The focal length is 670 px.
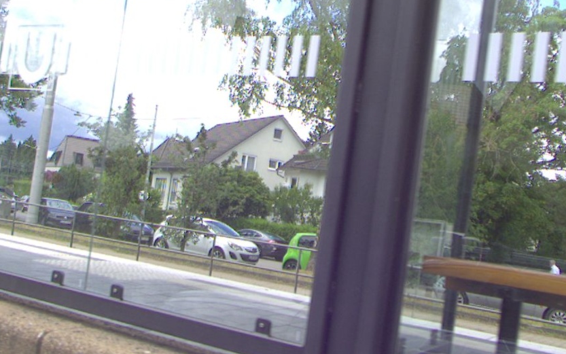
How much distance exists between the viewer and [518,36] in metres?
2.05

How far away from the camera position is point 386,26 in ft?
7.40

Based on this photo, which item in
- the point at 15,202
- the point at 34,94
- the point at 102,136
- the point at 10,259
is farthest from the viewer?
the point at 102,136

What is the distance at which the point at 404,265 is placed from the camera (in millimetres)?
2186

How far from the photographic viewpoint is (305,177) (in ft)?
157

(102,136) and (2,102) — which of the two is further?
(2,102)

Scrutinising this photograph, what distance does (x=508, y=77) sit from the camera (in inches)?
82.3

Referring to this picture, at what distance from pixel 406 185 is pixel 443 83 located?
0.40 m

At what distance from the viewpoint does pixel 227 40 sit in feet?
8.60

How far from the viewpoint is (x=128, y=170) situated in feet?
65.6

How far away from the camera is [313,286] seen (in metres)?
15.7

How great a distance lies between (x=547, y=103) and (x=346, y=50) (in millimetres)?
26347

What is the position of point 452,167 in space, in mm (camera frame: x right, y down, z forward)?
(620, -31, 2473)

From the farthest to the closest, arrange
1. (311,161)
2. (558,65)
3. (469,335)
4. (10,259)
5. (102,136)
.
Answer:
(311,161)
(102,136)
(10,259)
(469,335)
(558,65)

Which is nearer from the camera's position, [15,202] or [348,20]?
[348,20]

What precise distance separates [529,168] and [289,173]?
2484 cm

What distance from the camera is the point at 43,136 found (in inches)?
843

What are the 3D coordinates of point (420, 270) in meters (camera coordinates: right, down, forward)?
(0.48, 0.32, 2.34)

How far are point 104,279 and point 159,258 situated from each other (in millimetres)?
13511

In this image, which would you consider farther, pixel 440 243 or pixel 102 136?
pixel 102 136

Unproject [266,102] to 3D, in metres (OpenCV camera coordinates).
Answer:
(-0.49, -2.05, 19.43)

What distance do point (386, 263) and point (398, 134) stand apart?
1.32 ft

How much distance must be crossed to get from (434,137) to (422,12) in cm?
38
